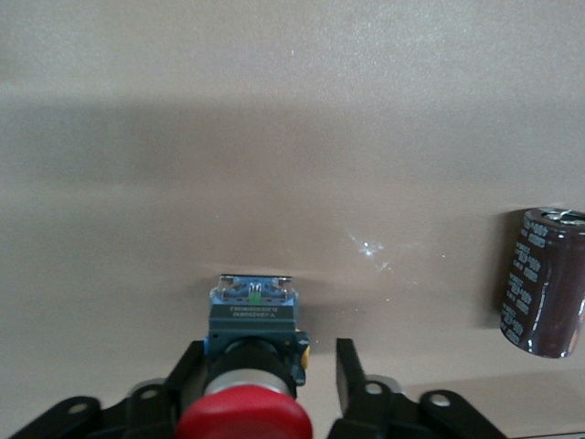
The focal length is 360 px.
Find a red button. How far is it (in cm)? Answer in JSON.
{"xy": [245, 413], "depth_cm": 9.1}
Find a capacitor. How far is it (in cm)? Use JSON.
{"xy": [545, 279], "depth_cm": 14.6}
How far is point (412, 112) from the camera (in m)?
0.141
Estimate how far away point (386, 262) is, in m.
0.163
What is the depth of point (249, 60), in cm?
13.1
